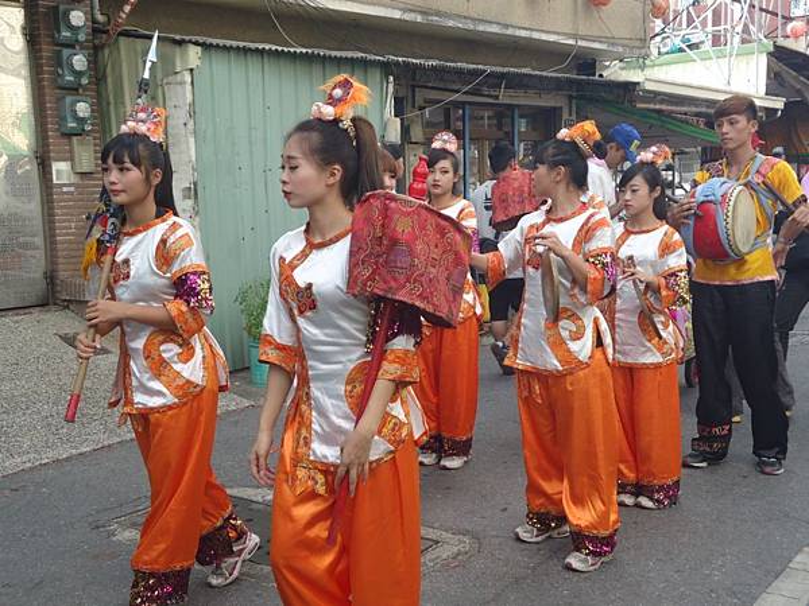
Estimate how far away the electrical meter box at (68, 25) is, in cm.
743.0
